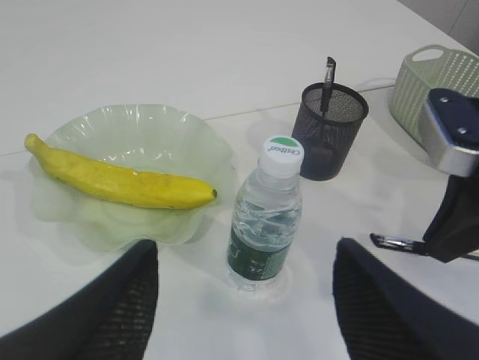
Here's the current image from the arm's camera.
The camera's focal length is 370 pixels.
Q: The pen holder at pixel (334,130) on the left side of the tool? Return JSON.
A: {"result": false}
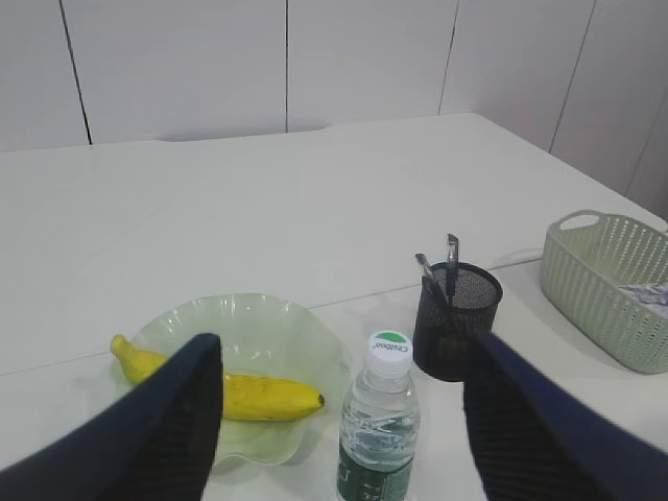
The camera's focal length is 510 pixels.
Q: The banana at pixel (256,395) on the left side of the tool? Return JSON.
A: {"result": true}
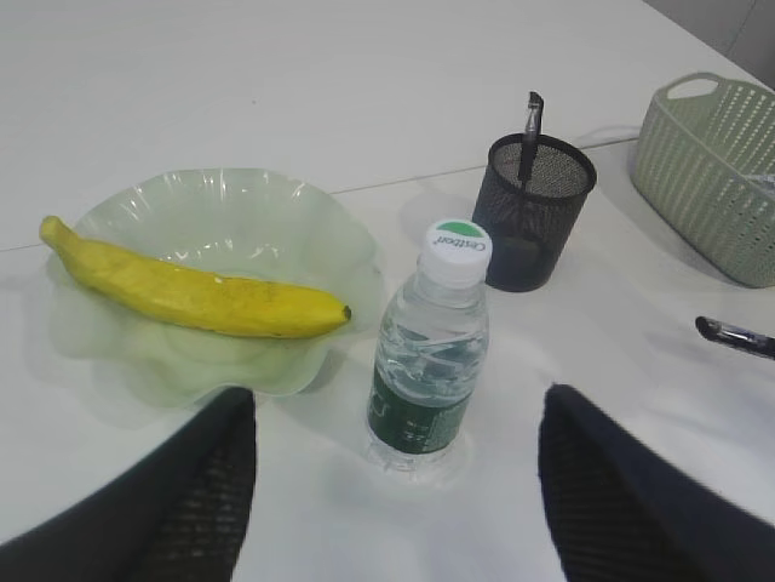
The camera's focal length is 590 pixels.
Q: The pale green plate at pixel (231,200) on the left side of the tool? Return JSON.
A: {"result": true}
